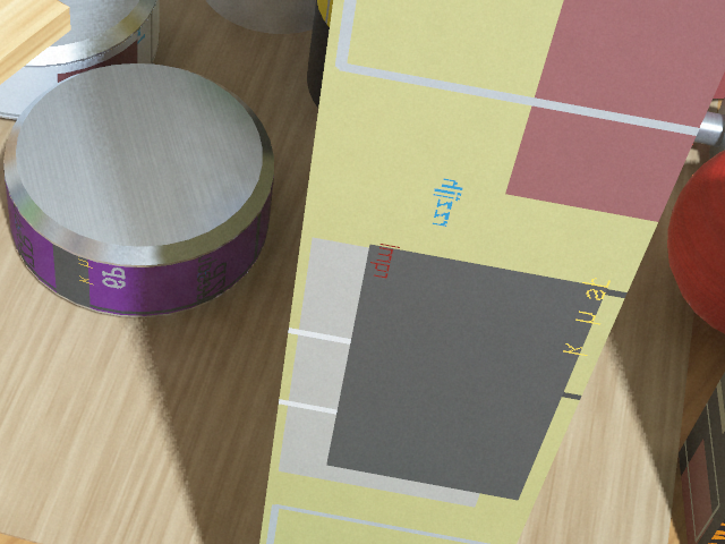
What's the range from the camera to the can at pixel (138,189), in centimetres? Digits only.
45.0
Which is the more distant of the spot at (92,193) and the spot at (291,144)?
spot at (291,144)
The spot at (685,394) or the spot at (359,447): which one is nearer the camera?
spot at (359,447)
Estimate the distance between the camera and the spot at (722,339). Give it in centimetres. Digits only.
48.7
